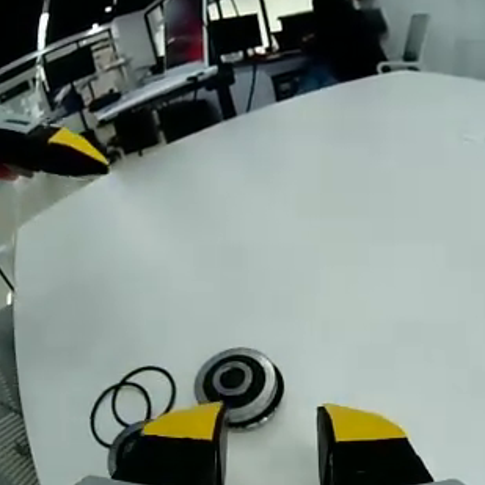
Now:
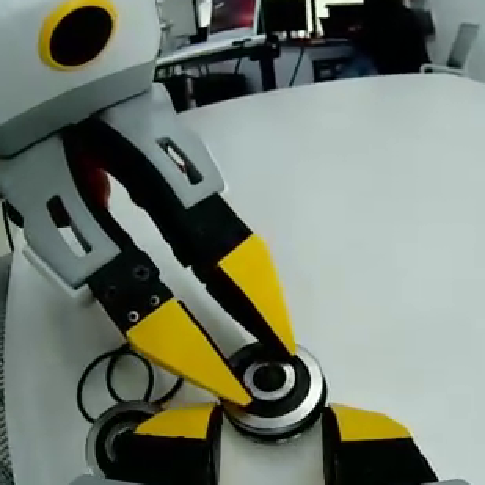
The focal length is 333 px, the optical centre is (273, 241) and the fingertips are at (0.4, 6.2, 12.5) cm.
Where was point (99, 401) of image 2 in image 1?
[110, 428]
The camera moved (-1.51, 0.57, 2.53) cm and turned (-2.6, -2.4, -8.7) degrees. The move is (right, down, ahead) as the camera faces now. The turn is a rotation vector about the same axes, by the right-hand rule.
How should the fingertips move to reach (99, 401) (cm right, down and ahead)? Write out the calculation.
Same point in image 1: (110, 428)
Lens distortion: too large to triangulate
Depth ≈ 13.4 cm
Right of the camera ≈ -8.6 cm
Down from the camera ≈ 7.8 cm
Offset = (right, down, depth) - fingertips = (-8.6, 7.8, 13.4) - (0.4, 6.2, 12.5) = (-9.0, 1.6, 0.9) cm
Would the fingertips close on that exact spot? no
